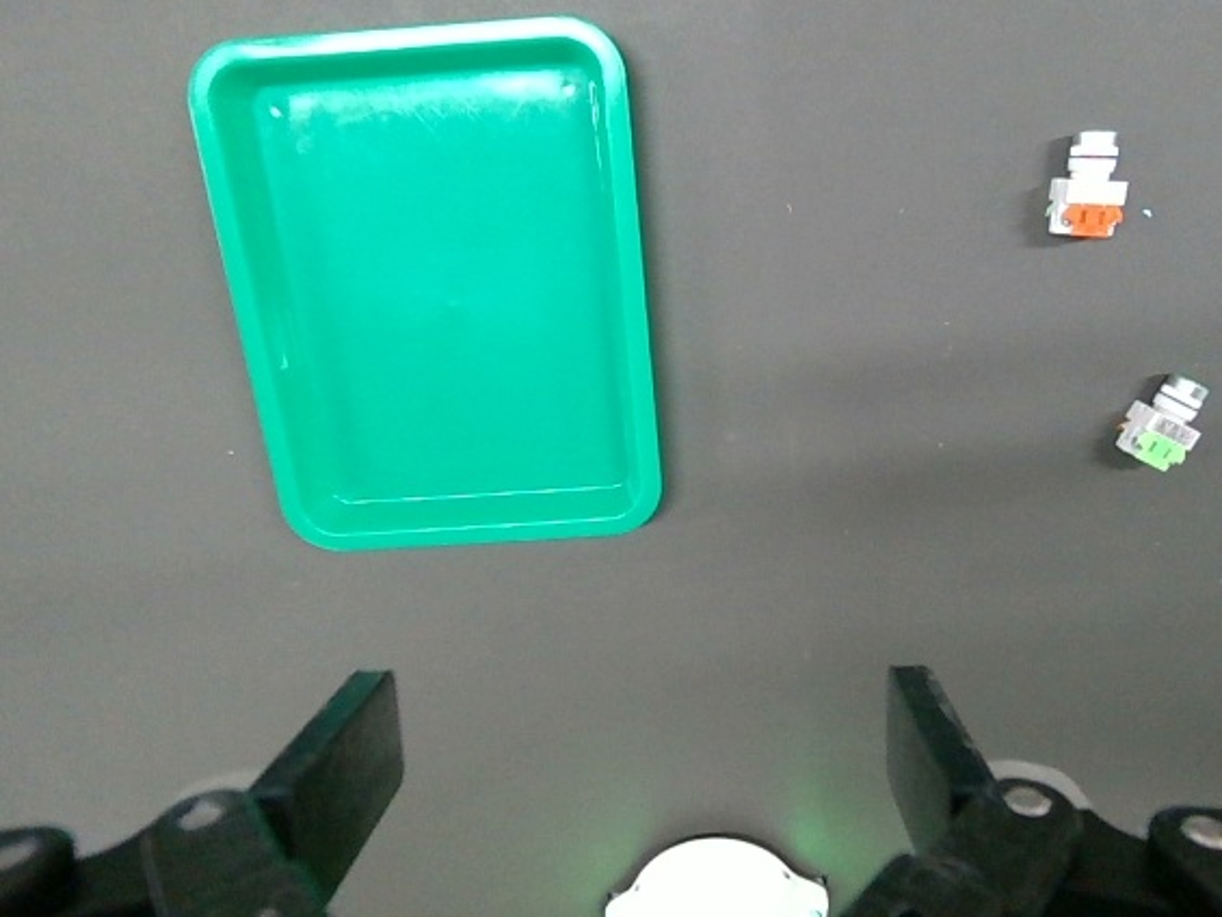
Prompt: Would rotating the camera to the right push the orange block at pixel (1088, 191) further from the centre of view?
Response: no

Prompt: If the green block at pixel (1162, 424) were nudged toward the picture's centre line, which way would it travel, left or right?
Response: left

